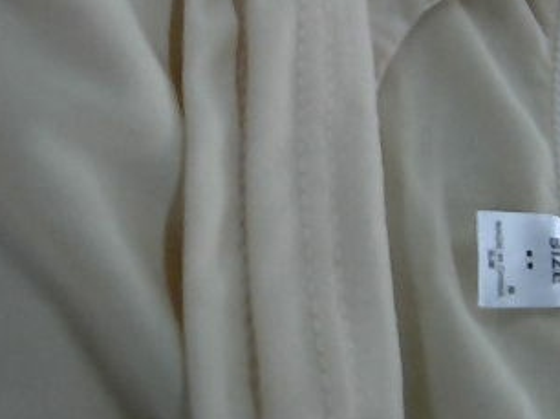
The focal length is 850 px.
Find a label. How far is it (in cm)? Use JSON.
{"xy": [522, 246], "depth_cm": 18.4}
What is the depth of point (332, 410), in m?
0.16
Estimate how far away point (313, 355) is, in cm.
16.1
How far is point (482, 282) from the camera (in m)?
0.18
